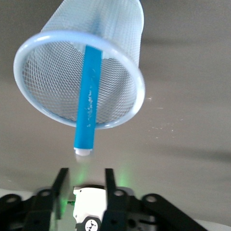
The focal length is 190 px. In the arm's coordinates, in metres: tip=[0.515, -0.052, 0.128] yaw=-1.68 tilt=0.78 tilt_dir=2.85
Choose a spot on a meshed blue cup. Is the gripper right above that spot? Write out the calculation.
Meshed blue cup: at (54, 72)
Spot straight below the gripper: (103, 82)
Error right in the picture ≈ -0.037 m
Error up in the picture ≈ 0.063 m
Picture right, in the arm's axes = (cos(yaw), sin(yaw)) = (cos(-1.68), sin(-1.68)) = (-0.109, -0.994)
Picture up, in the arm's axes = (-sin(yaw), cos(yaw)) = (0.994, -0.109)
Move = error right * picture right + error up * picture up = -0.037 * (-0.109, -0.994) + 0.063 * (0.994, -0.109) = (0.067, 0.030) m
Target = tip + move = (0.515, -0.052) + (0.067, 0.030) = (0.582, -0.022) m
Distance to move = sqrt(0.067^2 + 0.030^2) = 0.073 m
Lined up (within 0.02 m)? 0.073 >= 0.02, so no
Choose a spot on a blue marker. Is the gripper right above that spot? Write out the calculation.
Blue marker: at (87, 103)
Spot straight below the gripper: (103, 82)
Error right in the picture ≈ -0.002 m
Error up in the picture ≈ 0.061 m (measured parallel to the ground, though from here the point appears below the landing spot)
Picture right, in the arm's axes = (cos(yaw), sin(yaw)) = (cos(-1.68), sin(-1.68)) = (-0.109, -0.994)
Picture up, in the arm's axes = (-sin(yaw), cos(yaw)) = (0.994, -0.109)
Move = error right * picture right + error up * picture up = -0.002 * (-0.109, -0.994) + 0.061 * (0.994, -0.109) = (0.061, -0.005) m
Target = tip + move = (0.515, -0.052) + (0.061, -0.005) = (0.576, -0.057) m
Distance to move = sqrt(0.061^2 + (-0.005)^2) = 0.061 m
Lined up (within 0.02 m)? 0.061 >= 0.02, so no
